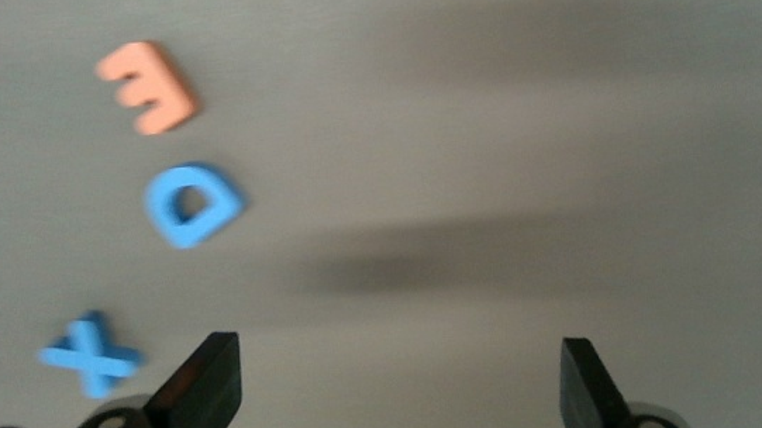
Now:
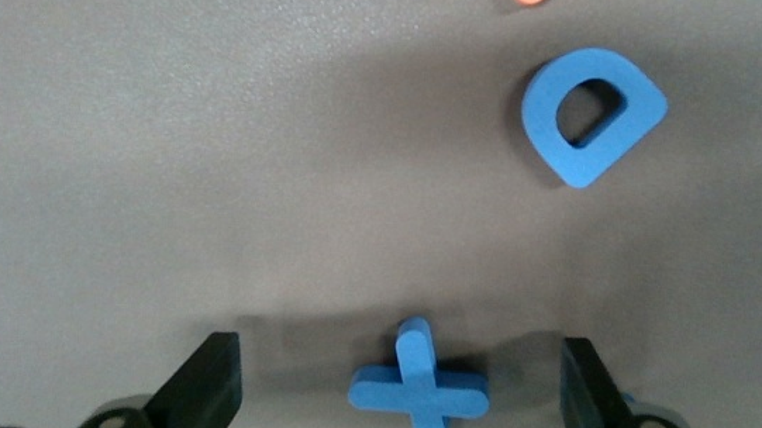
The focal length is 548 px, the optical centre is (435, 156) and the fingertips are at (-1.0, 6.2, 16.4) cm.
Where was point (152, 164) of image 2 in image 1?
out of view
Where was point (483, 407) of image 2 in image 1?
[133, 371]
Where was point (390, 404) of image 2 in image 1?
[66, 363]
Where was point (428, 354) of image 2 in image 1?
[91, 336]
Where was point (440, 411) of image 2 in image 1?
[102, 371]
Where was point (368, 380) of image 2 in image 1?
[51, 347]
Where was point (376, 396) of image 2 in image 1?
[57, 357]
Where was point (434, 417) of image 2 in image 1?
[97, 374]
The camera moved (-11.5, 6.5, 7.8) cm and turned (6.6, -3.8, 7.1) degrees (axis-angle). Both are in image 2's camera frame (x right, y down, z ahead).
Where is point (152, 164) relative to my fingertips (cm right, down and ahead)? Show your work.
Same point in image 1: out of view, so can't triangulate
Depth by eye ≈ 14.8 cm
Right of the camera = (x - centre x) × depth / focal length = (152 - 435) × 14.8 / 548 = -7.6 cm
Down from the camera = (y - centre y) × depth / focal length = (164 - 156) × 14.8 / 548 = 0.2 cm
Offset = (right, down, depth) - fingertips = (-7.6, 0.2, 14.8) - (-1.0, 6.2, 16.4) = (-6.6, -6.0, -1.6) cm
Is that point where the fingertips would close? no
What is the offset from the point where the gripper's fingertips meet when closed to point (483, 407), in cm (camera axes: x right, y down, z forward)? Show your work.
Same point in image 1: (133, 371)
Lens distortion: small
Without the rotation = (133, 371) rotated by (-6.6, 3.8, -7.1) degrees = (196, 474)
Disparity in x = 196 - 483 = -287 px
Pixels from centre = 196 - 435 = -239 px
Depth = (focal length × move right - pixels from centre × move ahead) / disparity = (548 × (-11.5) - (-239) × 7.8) / (-287) = (-6302 - (-1864.2)) / (-287) = -4437.8 / (-287) = 15.5 cm
Right of the camera = (x - centre x) × depth / focal length = (483 - 435) × 15.5 / 548 = 1.4 cm
Down from the camera = (y - centre y) × depth / focal length = (407 - 156) × 15.5 / 548 = 7.1 cm
Offset = (right, down, depth) - fingertips = (1.4, 7.1, 15.5) - (-1.0, 6.2, 16.4) = (2.4, 0.9, -0.9) cm
Is that point where the fingertips would close? maybe
